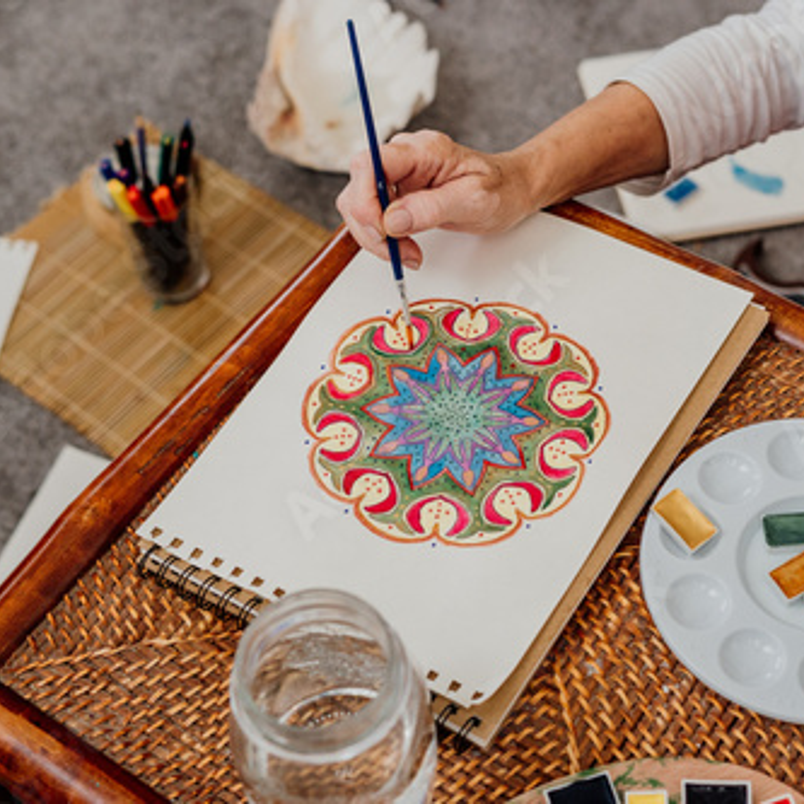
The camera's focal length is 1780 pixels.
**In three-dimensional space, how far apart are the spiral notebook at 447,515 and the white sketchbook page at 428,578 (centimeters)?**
4 centimeters

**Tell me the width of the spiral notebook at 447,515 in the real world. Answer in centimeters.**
21 centimeters

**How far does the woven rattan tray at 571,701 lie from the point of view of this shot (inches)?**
32 inches

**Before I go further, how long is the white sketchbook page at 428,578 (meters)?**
0.27 meters

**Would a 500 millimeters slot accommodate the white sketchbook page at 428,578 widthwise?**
Yes

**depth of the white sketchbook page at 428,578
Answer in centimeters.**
84 centimeters

